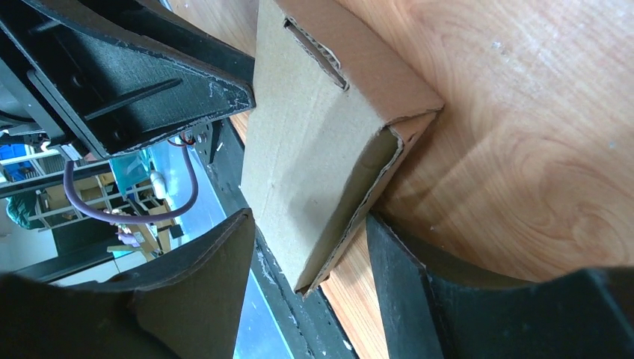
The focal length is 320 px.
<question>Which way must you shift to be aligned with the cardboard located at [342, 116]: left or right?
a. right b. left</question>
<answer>a.</answer>
